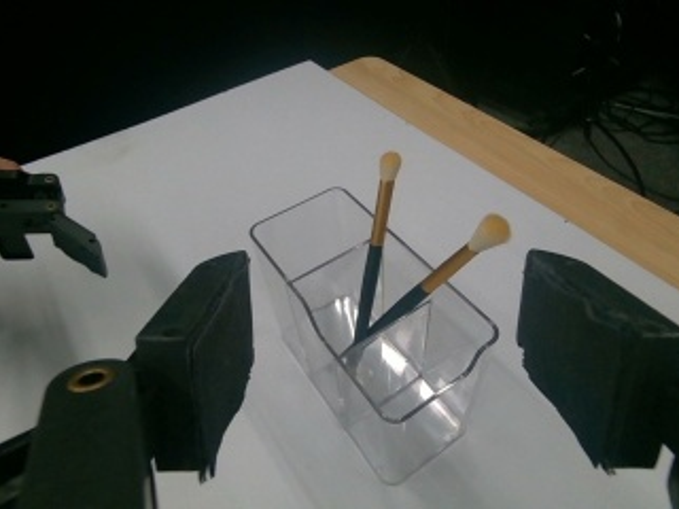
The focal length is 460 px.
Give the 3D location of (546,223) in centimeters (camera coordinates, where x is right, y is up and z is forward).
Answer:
(17.1, 2.5, 37.9)

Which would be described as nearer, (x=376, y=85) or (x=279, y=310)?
(x=279, y=310)

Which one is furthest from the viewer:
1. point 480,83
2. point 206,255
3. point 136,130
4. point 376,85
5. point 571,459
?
point 480,83

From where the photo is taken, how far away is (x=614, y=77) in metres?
1.659

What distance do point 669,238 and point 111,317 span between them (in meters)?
0.454

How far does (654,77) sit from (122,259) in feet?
6.682

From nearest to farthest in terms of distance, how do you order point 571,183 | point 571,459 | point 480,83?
1. point 571,459
2. point 571,183
3. point 480,83

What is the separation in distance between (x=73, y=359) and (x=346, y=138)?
1.048 ft

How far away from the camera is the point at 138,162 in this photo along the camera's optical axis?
47.7cm

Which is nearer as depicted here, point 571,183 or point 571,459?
point 571,459

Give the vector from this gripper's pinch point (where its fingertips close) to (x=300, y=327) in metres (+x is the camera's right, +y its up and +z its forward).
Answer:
(-0.031, -0.031, 0.134)

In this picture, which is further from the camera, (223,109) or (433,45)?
(433,45)

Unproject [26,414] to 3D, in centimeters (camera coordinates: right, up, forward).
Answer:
(-20.0, -10.3, 29.3)

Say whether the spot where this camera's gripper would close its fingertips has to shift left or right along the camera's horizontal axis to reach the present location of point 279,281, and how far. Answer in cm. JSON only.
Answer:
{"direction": "left", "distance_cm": 4.2}

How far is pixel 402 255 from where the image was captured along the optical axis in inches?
9.43

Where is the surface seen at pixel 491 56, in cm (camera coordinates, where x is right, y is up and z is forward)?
(55.5, 72.6, 167.5)

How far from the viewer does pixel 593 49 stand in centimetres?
154.6

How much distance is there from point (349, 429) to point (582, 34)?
1.651 meters

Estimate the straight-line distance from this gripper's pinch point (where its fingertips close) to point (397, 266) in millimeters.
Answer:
134

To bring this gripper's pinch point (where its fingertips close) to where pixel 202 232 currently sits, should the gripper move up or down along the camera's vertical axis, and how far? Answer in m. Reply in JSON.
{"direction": "up", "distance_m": 0.028}

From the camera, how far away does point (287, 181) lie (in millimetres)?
442

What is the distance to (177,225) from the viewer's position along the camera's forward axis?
0.407 m

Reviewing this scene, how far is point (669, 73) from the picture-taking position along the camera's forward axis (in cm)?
166.9

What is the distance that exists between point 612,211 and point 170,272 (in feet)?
1.269

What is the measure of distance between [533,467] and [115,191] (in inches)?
16.38

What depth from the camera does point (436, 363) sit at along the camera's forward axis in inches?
9.60

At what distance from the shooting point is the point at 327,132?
1.623 ft
